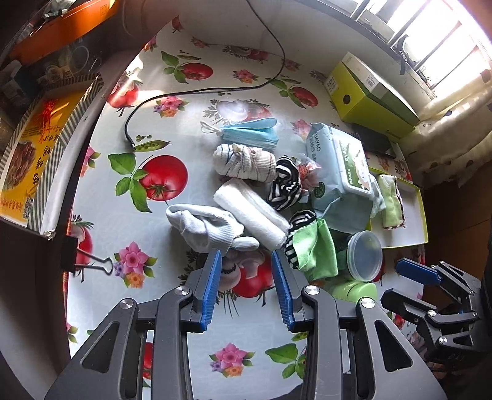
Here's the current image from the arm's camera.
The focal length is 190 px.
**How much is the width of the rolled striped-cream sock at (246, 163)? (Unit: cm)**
It's about 4.2 centimeters across.

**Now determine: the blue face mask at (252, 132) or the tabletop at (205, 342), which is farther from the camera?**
The blue face mask sits farther back.

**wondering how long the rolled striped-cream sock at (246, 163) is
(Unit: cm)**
I'd put the rolled striped-cream sock at (246, 163) at 8.0 centimeters.

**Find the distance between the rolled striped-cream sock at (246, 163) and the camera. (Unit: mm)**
Around 226 millimeters.

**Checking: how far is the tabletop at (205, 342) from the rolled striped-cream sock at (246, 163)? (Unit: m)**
I'd say 0.232 meters.

